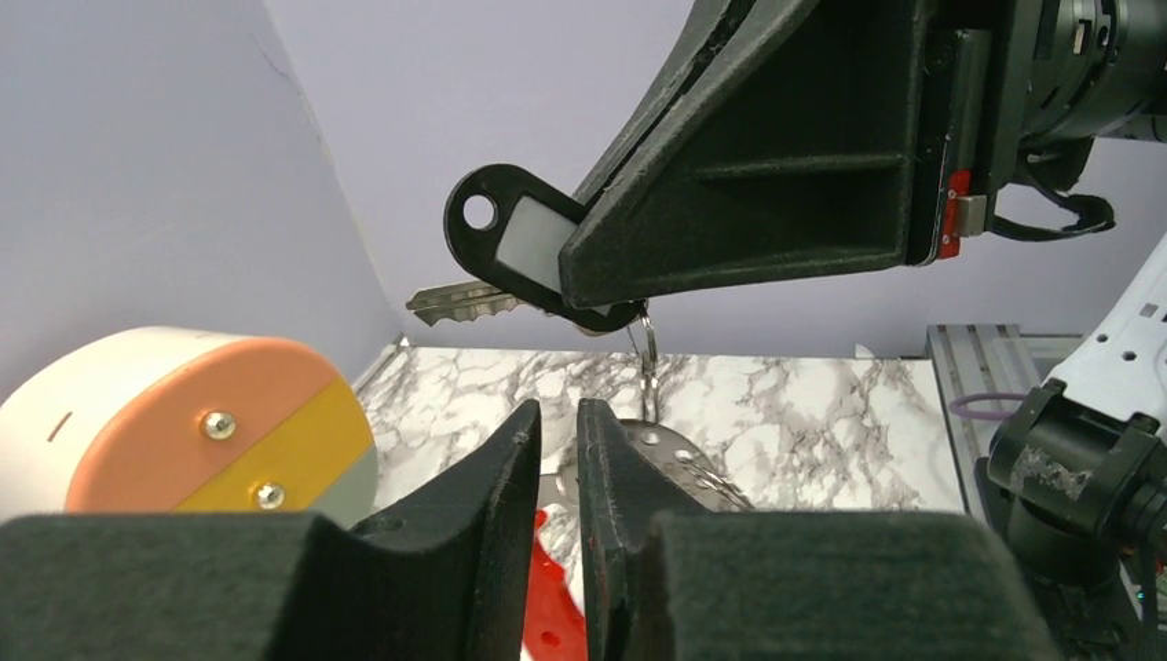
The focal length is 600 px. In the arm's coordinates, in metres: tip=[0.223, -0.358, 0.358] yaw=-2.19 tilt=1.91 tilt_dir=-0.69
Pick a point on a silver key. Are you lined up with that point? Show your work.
Silver key: pixel (460, 298)
Going straight down, the gripper lands at: (559, 412)
Gap right in the image: about -0.012 m
Gap up in the image: about -0.011 m, ignoring height (the point only appears above the landing spot because of the viewpoint)
Image right, in the arm's axes = (cos(yaw), sin(yaw)) = (cos(-2.19), sin(-2.19)) = (-0.580, -0.814)
Image up, in the arm's axes = (-sin(yaw), cos(yaw)) = (0.814, -0.580)
Move = gap right * image right + gap up * image up = -0.012 * (-0.580, -0.814) + (-0.011) * (0.814, -0.580) = (-0.002, 0.016) m
New position = tip + move = (0.223, -0.358) + (-0.002, 0.016) = (0.221, -0.342) m
Distance to move = sqrt((-0.002)^2 + 0.016^2) = 0.016 m
Lined up (within 0.02 m)? 0.016 < 0.02, so yes
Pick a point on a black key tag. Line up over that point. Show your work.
Black key tag: pixel (516, 241)
Going straight down, the gripper lands at: (559, 412)
Gap right in the image: about 0.002 m
Gap up in the image: about -0.006 m, ignoring height (the point only appears above the landing spot because of the viewpoint)
Image right, in the arm's axes = (cos(yaw), sin(yaw)) = (cos(-2.19), sin(-2.19)) = (-0.580, -0.814)
Image up, in the arm's axes = (-sin(yaw), cos(yaw)) = (0.814, -0.580)
Move = gap right * image right + gap up * image up = 0.002 * (-0.580, -0.814) + (-0.006) * (0.814, -0.580) = (-0.006, 0.002) m
New position = tip + move = (0.223, -0.358) + (-0.006, 0.002) = (0.217, -0.356) m
Distance to move = sqrt((-0.006)^2 + 0.002^2) = 0.006 m
Already lined up (within 0.02 m)? 0.006 < 0.02, so yes
